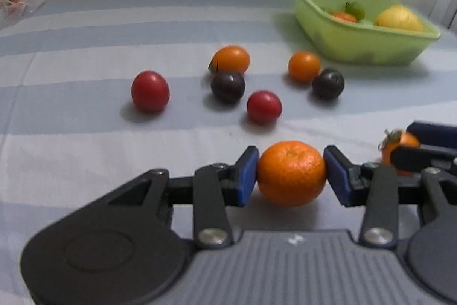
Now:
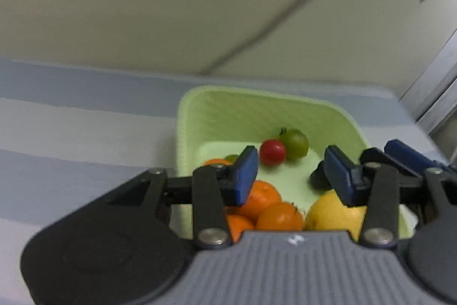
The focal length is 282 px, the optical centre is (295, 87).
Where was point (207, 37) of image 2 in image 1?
out of view
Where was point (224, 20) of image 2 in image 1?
out of view
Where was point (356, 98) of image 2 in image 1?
hidden
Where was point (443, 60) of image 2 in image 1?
out of view
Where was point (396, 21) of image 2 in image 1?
out of view
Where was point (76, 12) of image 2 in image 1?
out of view
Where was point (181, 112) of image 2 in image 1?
out of view
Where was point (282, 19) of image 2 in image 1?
out of view
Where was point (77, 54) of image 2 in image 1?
out of view
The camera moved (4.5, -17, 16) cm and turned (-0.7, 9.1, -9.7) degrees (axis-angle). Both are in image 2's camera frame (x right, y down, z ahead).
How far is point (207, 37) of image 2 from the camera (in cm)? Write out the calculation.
Same point in image 1: out of view, so can't triangulate
Depth ≈ 30.5 cm
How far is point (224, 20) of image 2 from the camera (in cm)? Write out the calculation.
Same point in image 1: out of view, so can't triangulate
Depth ≈ 30.0 cm
